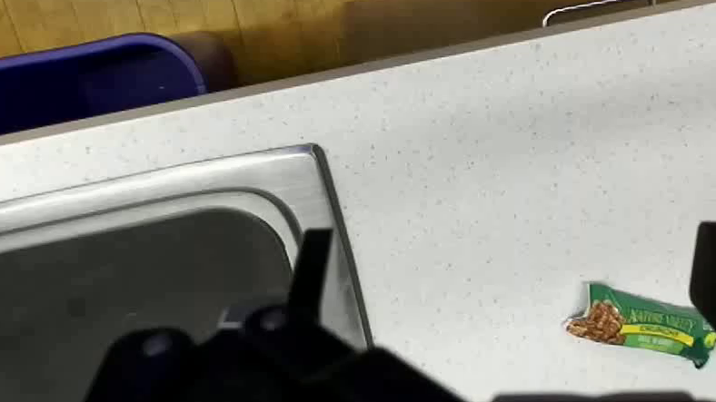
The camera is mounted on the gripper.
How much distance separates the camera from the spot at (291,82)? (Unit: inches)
19.0 inches
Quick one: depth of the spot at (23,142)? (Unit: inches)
18.8 inches
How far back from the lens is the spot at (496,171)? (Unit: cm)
50.5 centimetres
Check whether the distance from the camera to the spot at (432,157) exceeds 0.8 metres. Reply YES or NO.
NO
